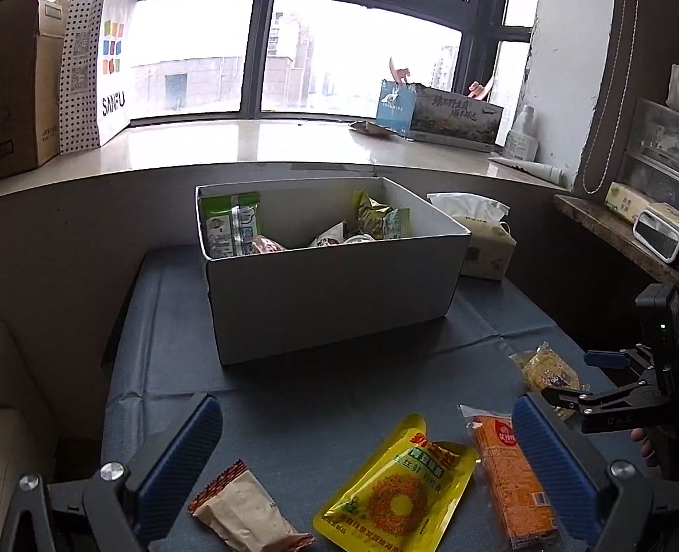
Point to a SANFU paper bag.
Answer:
(96,69)

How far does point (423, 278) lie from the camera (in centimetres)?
38.6

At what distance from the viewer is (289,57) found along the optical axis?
917mm

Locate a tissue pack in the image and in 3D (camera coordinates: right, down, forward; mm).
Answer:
[481,240], at (216, -55, 505)

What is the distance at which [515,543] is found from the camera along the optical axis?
18.0cm

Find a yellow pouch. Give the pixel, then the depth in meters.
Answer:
(398, 498), 0.214 meters

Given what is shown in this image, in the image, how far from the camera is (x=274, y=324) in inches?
13.06

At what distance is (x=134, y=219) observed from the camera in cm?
48.9

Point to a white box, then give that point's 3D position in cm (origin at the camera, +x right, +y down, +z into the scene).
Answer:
(336, 286), at (-0.3, 1.0, 33.9)

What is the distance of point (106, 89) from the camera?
610 mm

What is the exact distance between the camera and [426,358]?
373 mm

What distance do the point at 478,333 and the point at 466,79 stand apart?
102.4cm

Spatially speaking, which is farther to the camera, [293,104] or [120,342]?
[293,104]

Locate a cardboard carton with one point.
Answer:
[4,86]

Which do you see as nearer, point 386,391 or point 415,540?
point 415,540

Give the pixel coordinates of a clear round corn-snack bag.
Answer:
[547, 372]

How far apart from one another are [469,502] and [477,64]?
4.158 ft

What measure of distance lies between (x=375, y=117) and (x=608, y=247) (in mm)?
885

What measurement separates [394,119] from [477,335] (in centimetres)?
73.8

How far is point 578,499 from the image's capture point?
0.191ft

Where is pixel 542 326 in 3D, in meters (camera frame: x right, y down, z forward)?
(0.291, 0.071, 0.443)

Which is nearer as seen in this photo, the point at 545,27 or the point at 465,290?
the point at 465,290

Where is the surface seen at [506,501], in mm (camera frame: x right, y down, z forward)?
(125, 173, 207)
